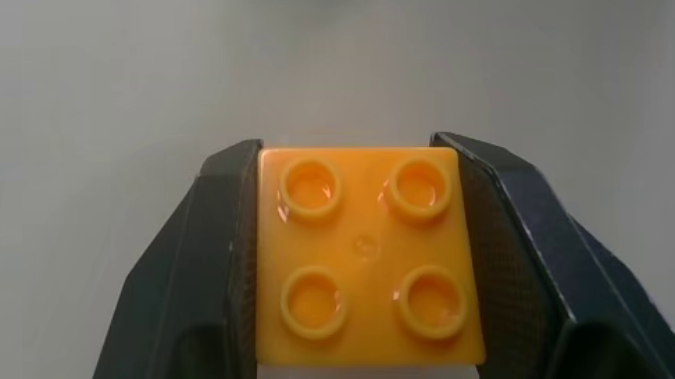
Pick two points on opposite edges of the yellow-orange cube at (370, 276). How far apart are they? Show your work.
Real size ≈ 3.1 cm
Endpoints: (370, 147), (370, 364)
Size in pixels = 364 - 147 = 217 px
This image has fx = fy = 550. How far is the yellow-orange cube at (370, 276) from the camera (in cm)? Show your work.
Distance from the camera = focal length × real size / size in pixels = 550 × 3.1 / 217 = 7.9 cm
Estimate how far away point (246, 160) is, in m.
0.083
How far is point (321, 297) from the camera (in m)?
0.077
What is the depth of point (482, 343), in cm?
7.5
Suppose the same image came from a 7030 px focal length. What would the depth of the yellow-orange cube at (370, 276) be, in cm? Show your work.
Distance from the camera = focal length × real size / size in pixels = 7030 × 3.1 / 217 = 100.4 cm
